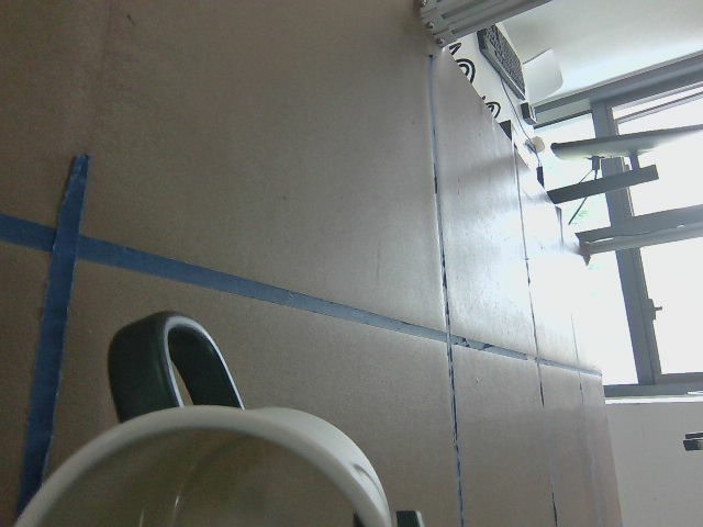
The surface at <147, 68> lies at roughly 25.3 cm from the camera.
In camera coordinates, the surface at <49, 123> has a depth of 20.7 cm.
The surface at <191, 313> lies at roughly 25.3 cm from the camera.
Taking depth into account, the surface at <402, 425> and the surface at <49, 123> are 32.9 cm apart.
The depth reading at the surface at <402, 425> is 42.0 cm.
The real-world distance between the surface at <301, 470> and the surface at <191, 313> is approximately 11.1 cm.
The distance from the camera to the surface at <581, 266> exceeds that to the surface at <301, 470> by 126.5 cm.
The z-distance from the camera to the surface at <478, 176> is 71.3 cm.
